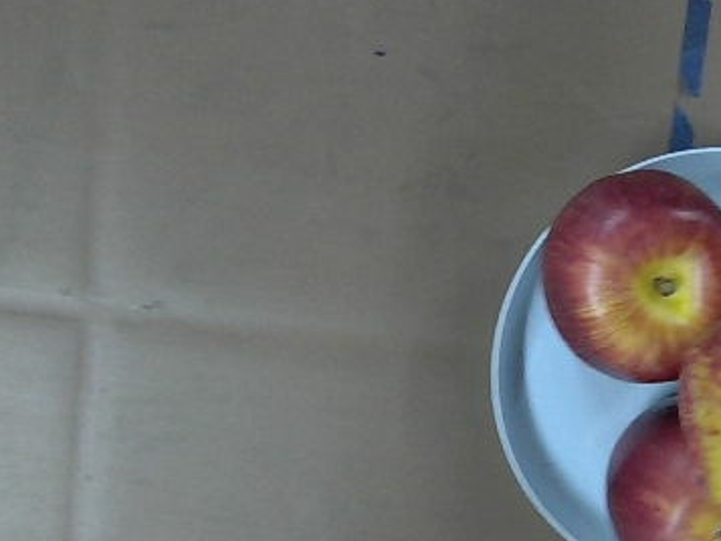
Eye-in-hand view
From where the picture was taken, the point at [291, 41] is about 39.2 centimeters away.
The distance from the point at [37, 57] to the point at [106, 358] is 12.5 centimeters.
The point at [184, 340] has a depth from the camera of 40.5 centimeters.
